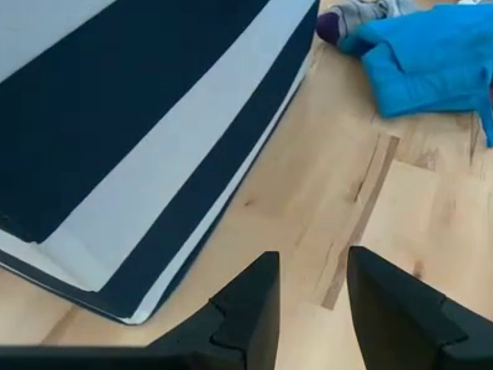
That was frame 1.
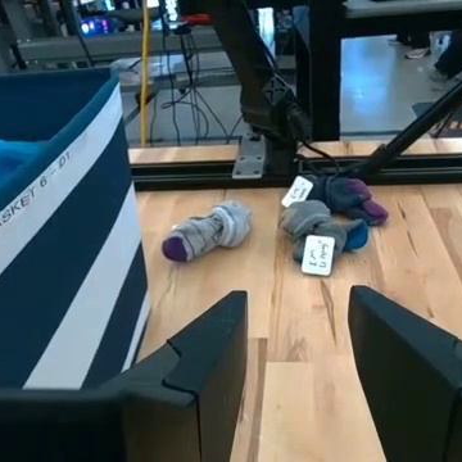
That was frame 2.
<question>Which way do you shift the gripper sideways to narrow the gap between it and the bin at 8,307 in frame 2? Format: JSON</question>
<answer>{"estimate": "left"}</answer>
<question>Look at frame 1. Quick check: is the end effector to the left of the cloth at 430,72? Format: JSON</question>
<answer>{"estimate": true}</answer>
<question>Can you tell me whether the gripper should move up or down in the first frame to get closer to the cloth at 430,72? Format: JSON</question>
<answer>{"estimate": "up"}</answer>
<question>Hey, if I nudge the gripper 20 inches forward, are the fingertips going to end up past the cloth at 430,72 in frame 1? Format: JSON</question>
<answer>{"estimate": true}</answer>
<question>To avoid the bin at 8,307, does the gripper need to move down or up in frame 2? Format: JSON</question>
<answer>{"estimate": "up"}</answer>
